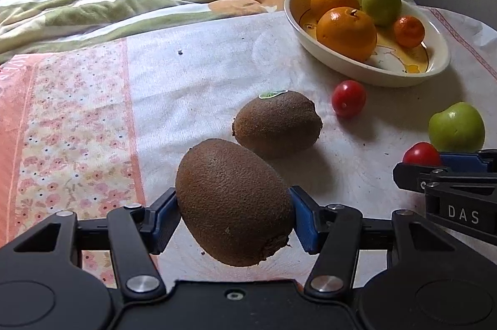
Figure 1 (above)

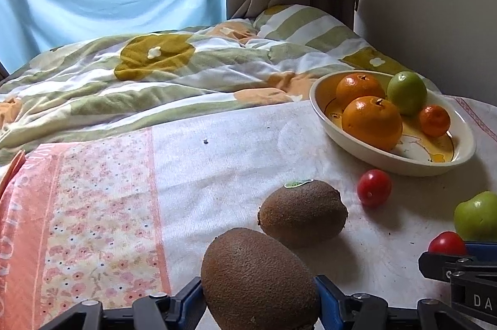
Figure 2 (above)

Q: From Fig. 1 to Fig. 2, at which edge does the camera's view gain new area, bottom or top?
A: Top
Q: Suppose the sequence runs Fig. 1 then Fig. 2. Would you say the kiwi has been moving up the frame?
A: No
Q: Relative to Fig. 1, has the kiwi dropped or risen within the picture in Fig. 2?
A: Dropped
